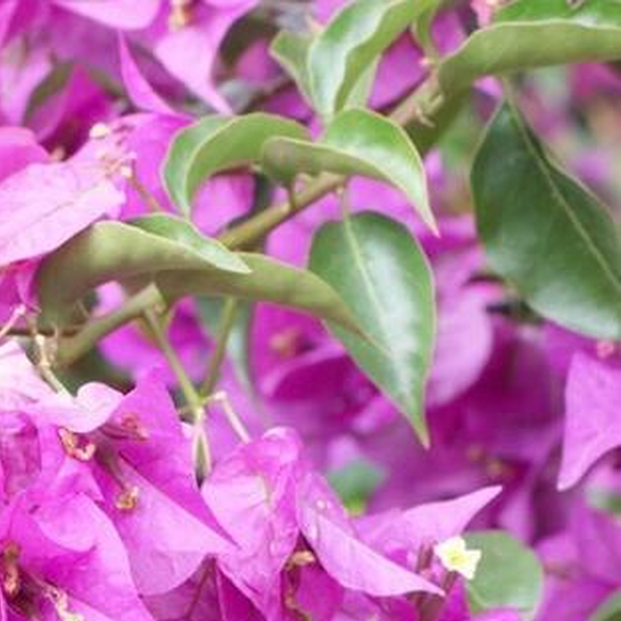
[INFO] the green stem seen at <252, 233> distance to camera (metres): 0.55
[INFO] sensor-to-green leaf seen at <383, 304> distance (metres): 0.54
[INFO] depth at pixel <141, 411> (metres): 0.49
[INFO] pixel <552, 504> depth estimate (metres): 0.66
